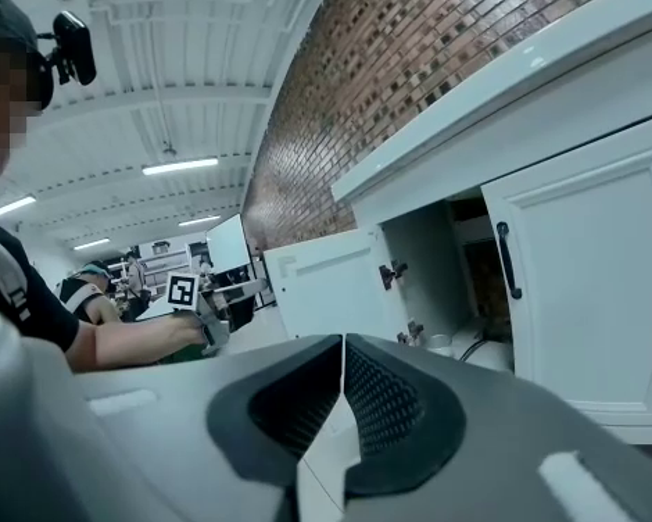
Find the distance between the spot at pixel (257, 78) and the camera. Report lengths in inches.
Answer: Around 74.7 in.
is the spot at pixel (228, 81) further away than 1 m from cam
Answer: yes
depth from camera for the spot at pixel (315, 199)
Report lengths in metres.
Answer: I'd estimate 1.762 m.
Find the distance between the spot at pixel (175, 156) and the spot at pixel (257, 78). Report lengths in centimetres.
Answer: Somewhere around 186.9 cm.
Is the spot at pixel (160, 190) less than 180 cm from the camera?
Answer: no
